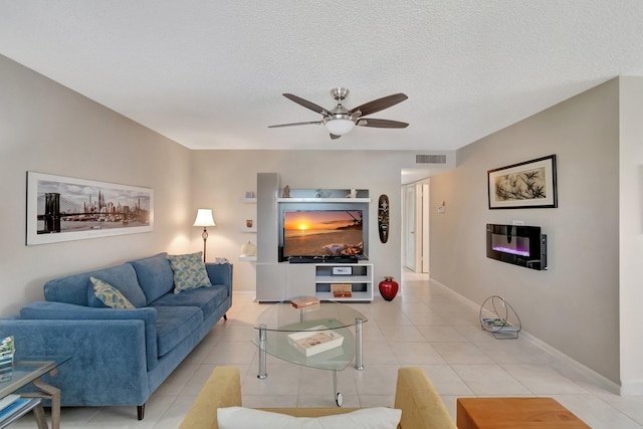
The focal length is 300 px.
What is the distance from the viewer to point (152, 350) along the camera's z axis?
2170 mm

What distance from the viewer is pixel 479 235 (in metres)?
4.42

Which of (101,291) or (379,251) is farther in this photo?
(379,251)

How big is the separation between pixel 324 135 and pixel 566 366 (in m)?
3.69

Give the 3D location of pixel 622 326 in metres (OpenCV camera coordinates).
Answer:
(2.39, 0.89, 2.40)

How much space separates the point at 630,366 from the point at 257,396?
296 cm

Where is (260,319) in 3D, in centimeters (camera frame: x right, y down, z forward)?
(-57, 98, 280)

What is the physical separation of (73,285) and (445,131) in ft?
14.4

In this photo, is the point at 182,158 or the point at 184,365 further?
the point at 182,158

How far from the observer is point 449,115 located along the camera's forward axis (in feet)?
11.3

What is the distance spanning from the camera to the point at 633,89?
2412 millimetres

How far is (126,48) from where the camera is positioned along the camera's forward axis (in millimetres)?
2051

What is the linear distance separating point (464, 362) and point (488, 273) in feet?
5.58

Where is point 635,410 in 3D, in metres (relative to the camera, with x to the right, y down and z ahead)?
(2.29, 1.43, 2.20)

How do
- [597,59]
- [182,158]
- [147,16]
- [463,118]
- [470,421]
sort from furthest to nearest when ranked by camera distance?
[182,158] > [463,118] > [597,59] > [147,16] > [470,421]

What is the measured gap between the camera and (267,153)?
205 inches

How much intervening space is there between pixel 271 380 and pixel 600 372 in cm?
279

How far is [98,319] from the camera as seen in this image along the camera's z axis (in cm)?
209

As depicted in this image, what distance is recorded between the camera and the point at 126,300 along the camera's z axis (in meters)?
2.56

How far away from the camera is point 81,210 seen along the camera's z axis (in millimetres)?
2871

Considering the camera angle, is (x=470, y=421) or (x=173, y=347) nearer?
(x=470, y=421)

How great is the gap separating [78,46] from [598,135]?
4087 millimetres

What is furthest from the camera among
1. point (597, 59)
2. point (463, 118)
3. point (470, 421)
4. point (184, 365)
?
point (463, 118)
